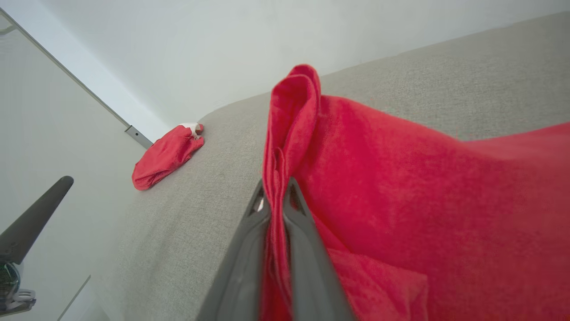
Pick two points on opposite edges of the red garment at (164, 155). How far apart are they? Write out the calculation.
True span: about 15.1 cm
Opposite edges: (132, 179), (192, 136)
Apparent span = sqrt((192 - 132)^2 + (179 - 136)^2) = 74 px
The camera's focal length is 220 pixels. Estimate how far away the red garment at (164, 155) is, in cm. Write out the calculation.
Distance from the camera = focal length * true span / apparent span = 220 * 15.1 / 74 = 44.9 cm
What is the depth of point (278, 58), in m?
0.59
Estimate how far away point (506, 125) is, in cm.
15.9
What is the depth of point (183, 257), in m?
0.25
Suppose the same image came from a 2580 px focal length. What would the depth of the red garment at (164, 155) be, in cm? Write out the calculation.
Distance from the camera = focal length * true span / apparent span = 2580 * 15.1 / 74 = 526.5 cm
